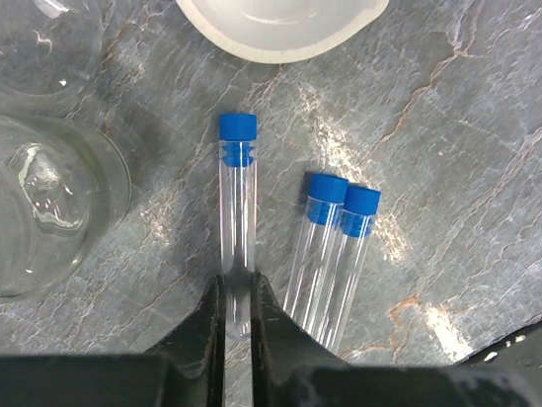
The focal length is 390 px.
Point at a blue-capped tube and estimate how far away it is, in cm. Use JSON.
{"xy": [238, 127], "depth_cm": 12.5}
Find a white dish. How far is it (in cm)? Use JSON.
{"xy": [271, 32], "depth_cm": 11.2}
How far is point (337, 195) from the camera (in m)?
0.13
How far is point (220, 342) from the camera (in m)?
0.10
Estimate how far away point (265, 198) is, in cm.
14.4
